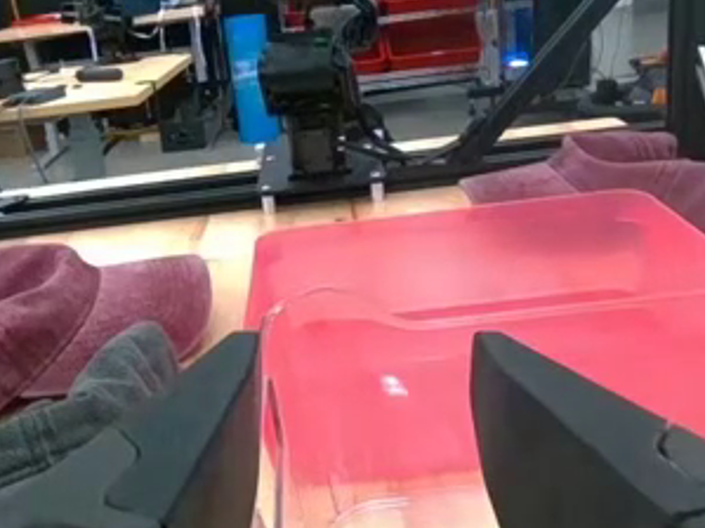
- Work out how far the spot at 185,496 is from the spot at 213,218. [millimeters] Leave out the unit.
= 744
- What distance separates the spot at 57,50 from the spot at 142,267, in millimeters? Leave out the unit.
= 2955
- Quick one: depth of the spot at 373,399, in millimeters? Leave out the unit.
= 360
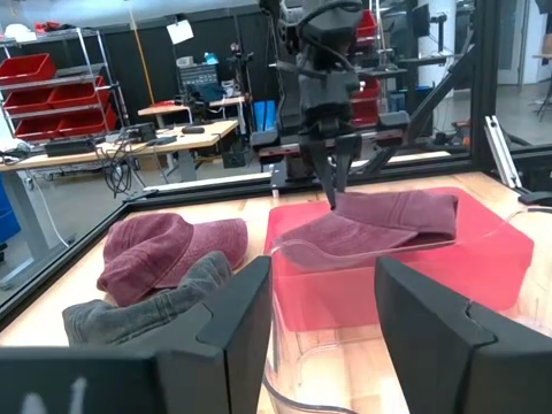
- Work out how far the spot at 330,36 is from the spot at 480,128. [millimeters] Leave out the unit.
= 487
- What distance separates the spot at 197,86 from the spot at 500,189, in millimeters? Leave out the unit.
= 2932
- Quick one: depth of the spot at 197,86, in millimeters? Leave out the unit.
= 3214
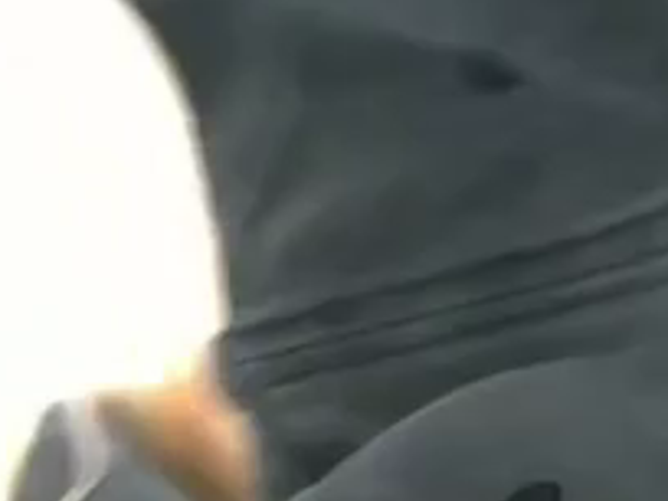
- Work out how far the spot at 466,185 is from the spot at 443,188. [millimeters] Leave out the unit.
= 5
- What distance separates the spot at 188,437 from the spot at 73,466, in millimeters? Leave out the unit.
= 37
- Quick one: depth of the spot at 73,466, in millimeters? Leave out the unit.
= 343
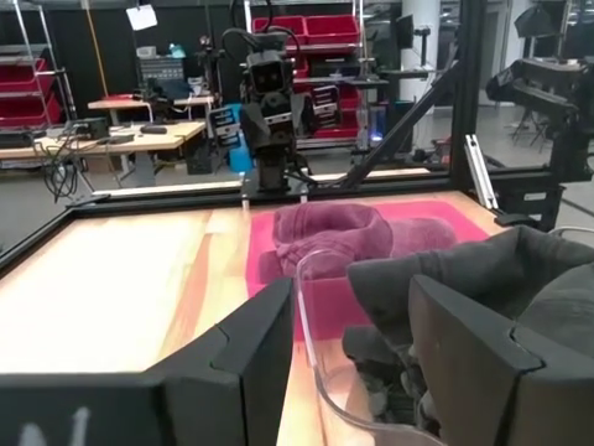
- Work out how far the spot at 22,113 is from the spot at 358,22. [millimeters] Leave out the unit.
= 2891
- What distance separates the spot at 37,31 from the spot at 482,78, in millimeters? Leave out the unit.
= 3920
- Quick one: depth of the spot at 358,22, in millimeters? Leave out the unit.
= 3281
